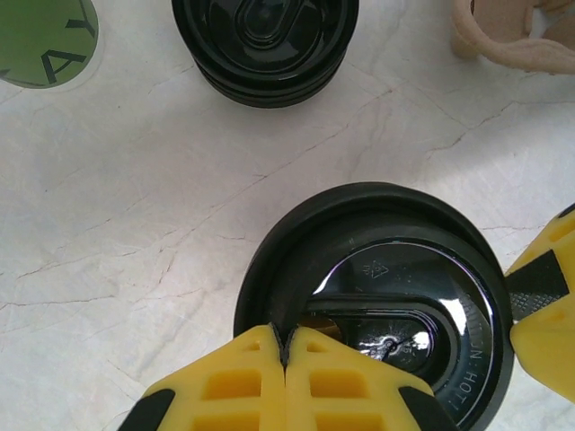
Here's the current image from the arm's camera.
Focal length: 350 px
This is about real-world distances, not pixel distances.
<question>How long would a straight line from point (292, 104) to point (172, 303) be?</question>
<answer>My estimate is 0.135 meters.</answer>
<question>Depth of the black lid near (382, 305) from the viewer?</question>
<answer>I'd estimate 0.094 meters.</answer>
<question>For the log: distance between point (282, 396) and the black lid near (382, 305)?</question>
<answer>It's about 0.043 meters.</answer>
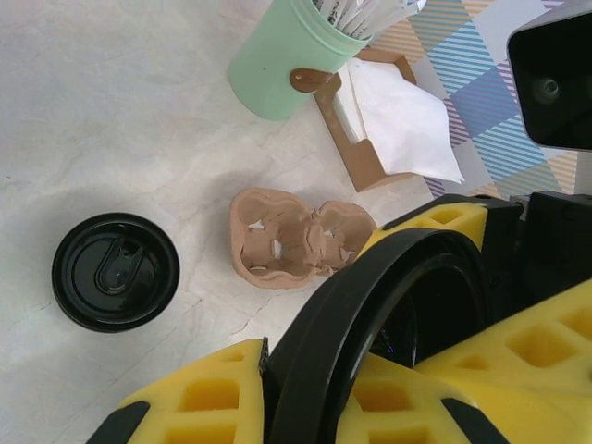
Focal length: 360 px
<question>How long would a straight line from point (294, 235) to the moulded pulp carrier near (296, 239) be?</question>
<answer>My estimate is 0.006 meters.</answer>
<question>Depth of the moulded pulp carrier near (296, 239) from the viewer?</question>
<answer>I'd estimate 0.409 meters.</answer>
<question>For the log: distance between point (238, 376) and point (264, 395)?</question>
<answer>It's about 0.006 meters.</answer>
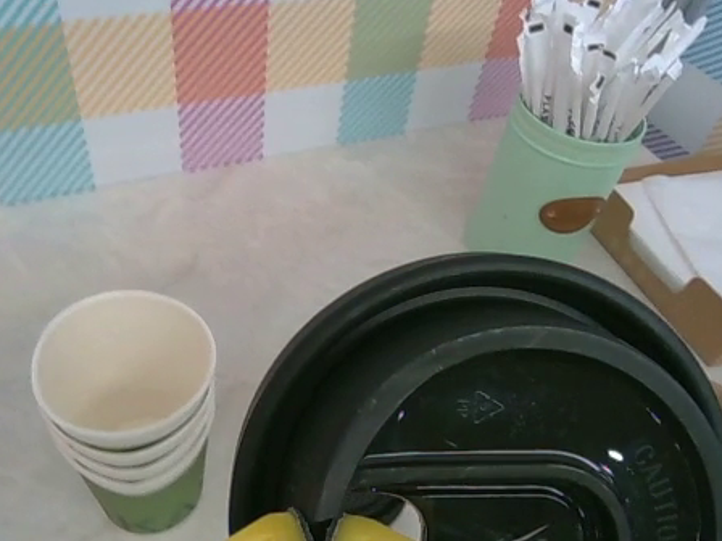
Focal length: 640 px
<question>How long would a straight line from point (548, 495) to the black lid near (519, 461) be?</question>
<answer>My estimate is 0.011 meters.</answer>
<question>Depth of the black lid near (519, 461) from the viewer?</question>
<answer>I'd estimate 0.103 meters.</answer>
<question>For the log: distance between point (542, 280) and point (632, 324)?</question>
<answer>It's about 0.018 meters.</answer>
